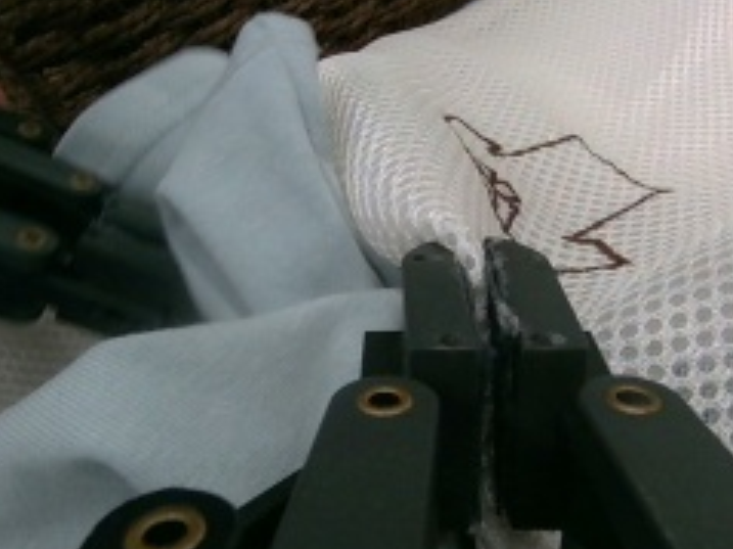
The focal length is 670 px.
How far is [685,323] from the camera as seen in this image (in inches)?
4.58

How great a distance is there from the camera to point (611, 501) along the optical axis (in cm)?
6.1

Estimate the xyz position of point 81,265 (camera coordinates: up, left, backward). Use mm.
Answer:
(2, 64, -158)

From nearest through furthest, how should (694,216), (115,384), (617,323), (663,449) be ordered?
(663,449), (115,384), (617,323), (694,216)

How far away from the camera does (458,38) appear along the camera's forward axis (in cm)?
27.3

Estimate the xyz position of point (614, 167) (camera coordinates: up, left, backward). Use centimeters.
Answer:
(3.6, -8.2, -21.3)

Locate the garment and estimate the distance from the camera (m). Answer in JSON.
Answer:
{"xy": [164, 369], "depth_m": 0.106}

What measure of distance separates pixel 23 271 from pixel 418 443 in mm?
110

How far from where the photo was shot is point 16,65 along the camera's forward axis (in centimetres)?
20.8

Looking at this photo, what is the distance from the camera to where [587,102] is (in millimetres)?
236

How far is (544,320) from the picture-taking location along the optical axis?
0.267 feet

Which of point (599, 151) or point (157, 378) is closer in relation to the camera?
point (157, 378)

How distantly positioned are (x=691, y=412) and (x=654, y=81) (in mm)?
205

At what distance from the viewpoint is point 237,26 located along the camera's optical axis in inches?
9.39

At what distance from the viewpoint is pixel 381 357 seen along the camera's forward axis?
0.087 m

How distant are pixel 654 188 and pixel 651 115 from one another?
0.038m

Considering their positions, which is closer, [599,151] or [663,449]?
[663,449]
